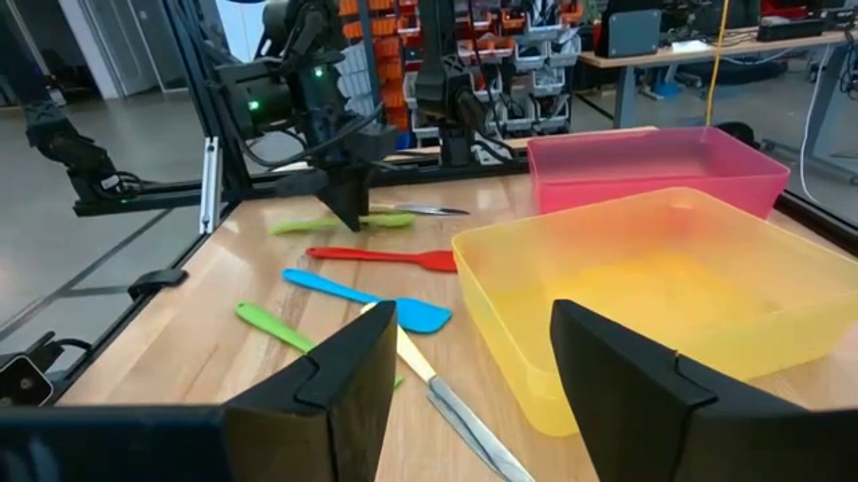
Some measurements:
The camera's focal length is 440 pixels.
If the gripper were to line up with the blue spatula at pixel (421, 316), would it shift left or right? From what I can see, left.
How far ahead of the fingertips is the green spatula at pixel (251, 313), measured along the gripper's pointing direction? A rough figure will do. Still 11 in.
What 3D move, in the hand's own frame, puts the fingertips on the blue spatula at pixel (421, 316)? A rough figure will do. It's 1 in left, 6 in down and 10 in forward.
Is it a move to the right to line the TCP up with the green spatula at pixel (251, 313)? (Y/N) N
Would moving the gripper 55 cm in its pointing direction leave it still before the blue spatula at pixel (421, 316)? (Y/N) N
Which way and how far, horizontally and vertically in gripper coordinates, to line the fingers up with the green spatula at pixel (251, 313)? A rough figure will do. Shift 7 in left and 6 in down.
